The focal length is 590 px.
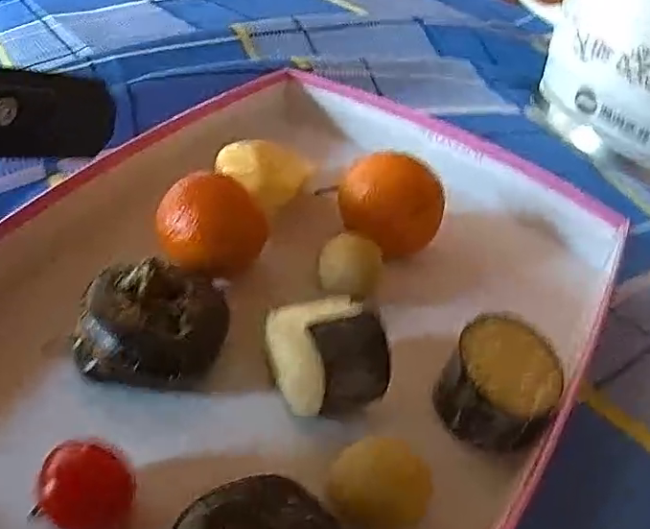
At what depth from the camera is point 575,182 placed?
330 mm

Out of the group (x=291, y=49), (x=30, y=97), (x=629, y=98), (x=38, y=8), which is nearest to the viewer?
(x=30, y=97)

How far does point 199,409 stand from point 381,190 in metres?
0.10

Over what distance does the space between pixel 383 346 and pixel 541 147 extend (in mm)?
249

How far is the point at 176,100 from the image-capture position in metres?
0.31

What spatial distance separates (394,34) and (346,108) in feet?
0.63

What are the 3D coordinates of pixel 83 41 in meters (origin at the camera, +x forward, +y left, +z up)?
(0.425, 0.178, 0.190)

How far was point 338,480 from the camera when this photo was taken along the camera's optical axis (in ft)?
0.47

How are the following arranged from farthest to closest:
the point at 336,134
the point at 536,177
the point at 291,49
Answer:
1. the point at 291,49
2. the point at 336,134
3. the point at 536,177

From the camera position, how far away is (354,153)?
29.9 centimetres

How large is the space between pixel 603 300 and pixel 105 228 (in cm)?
19.1

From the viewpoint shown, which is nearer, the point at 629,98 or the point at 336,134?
the point at 336,134

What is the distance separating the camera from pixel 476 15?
0.61 metres

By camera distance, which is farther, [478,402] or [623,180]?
[623,180]

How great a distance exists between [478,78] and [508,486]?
34.5 cm

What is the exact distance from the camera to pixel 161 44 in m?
0.38

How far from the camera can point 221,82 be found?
321 millimetres

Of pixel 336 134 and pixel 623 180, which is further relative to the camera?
pixel 623 180

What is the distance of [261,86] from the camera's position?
0.29 m

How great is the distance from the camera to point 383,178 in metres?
0.22

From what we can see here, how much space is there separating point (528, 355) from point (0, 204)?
23.6cm

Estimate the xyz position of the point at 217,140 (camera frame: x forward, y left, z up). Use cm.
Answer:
(27.6, 4.9, 6.1)

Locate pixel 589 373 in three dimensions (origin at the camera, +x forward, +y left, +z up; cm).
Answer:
(20.8, -10.2, -3.5)
